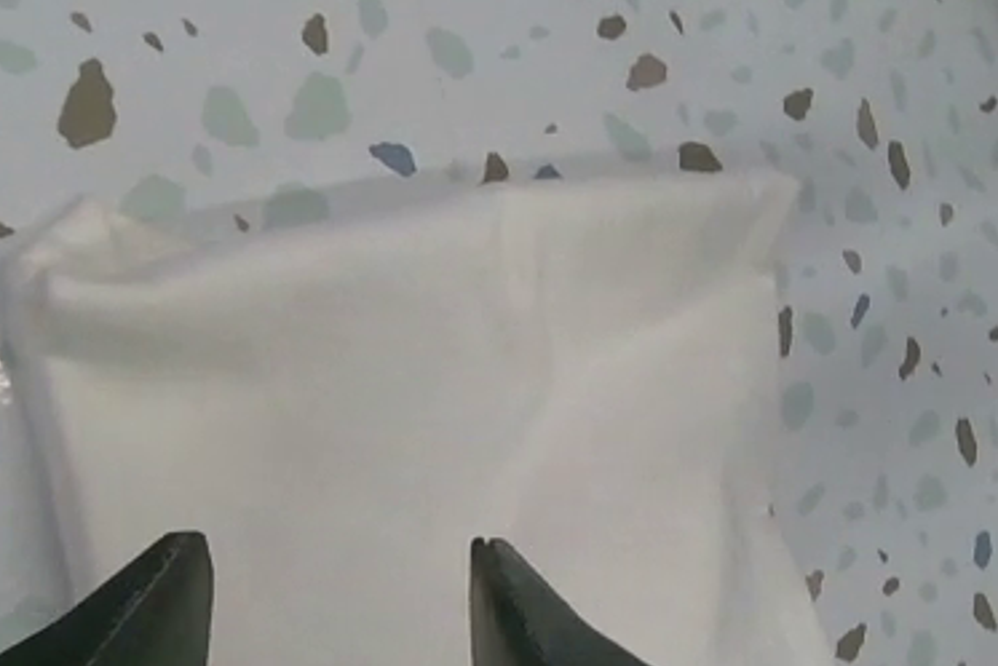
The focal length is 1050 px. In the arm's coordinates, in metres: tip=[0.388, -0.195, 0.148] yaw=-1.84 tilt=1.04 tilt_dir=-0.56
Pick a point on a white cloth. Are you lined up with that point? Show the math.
White cloth: at (533, 365)
Where the gripper would land if lowered vertically: (127, 541)
Gap right in the picture ≈ 0.126 m
Gap up in the picture ≈ 0.054 m
Picture right, in the arm's axes = (cos(yaw), sin(yaw)) = (cos(-1.84), sin(-1.84)) = (-0.266, -0.964)
Picture up, in the arm's axes = (-sin(yaw), cos(yaw)) = (0.964, -0.266)
Move = gap right × picture right + gap up × picture up = 0.126 × (-0.266, -0.964) + 0.054 × (0.964, -0.266) = (0.019, -0.136) m
Goal = tip + move = (0.388, -0.195) + (0.019, -0.136) = (0.407, -0.331) m
Distance to move = √(0.019² + (-0.136)²) = 0.137 m
Lined up (within 0.02 m)? 0.137 ≥ 0.02, so no
